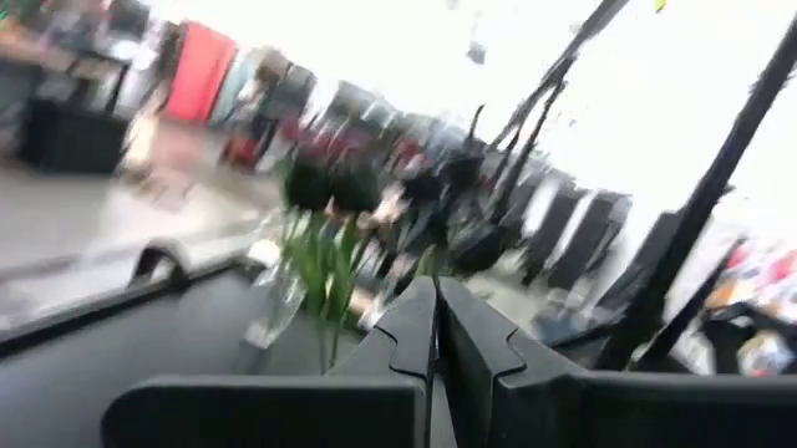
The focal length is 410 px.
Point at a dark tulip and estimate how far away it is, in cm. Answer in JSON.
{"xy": [308, 192], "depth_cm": 28.1}
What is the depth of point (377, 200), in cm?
29.5
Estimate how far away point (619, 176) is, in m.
4.649
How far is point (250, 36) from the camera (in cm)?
524.7
